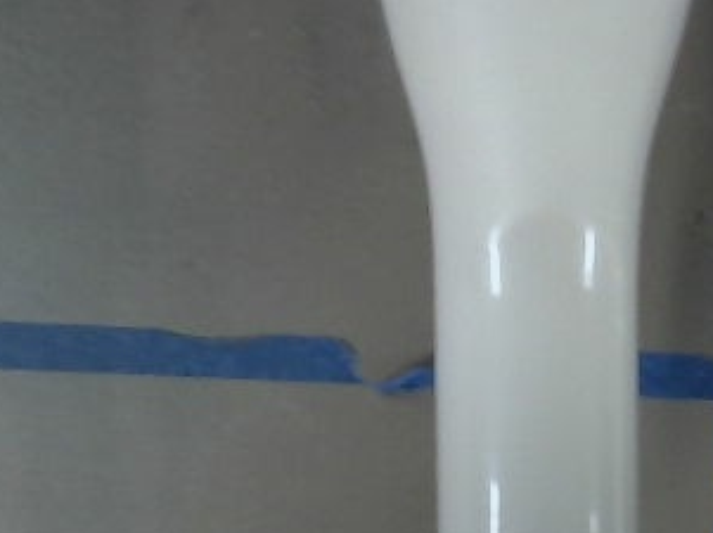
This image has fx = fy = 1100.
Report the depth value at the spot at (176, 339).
220 millimetres.

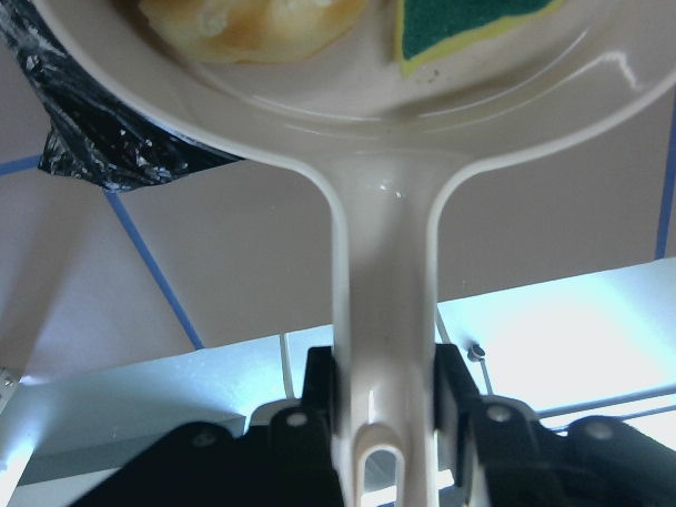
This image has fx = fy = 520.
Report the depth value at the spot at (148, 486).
90 millimetres.

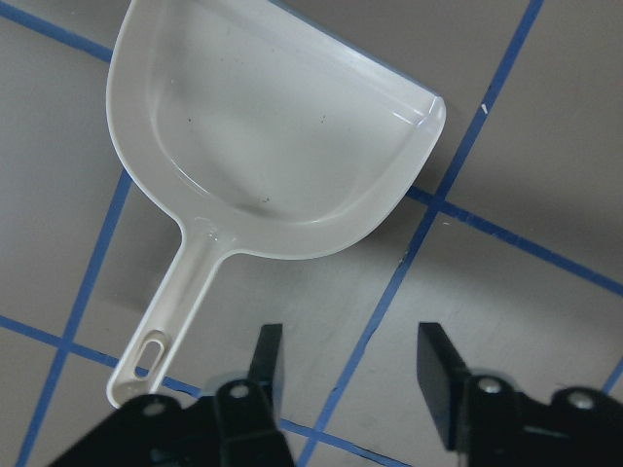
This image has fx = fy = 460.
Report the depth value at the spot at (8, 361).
389 millimetres.

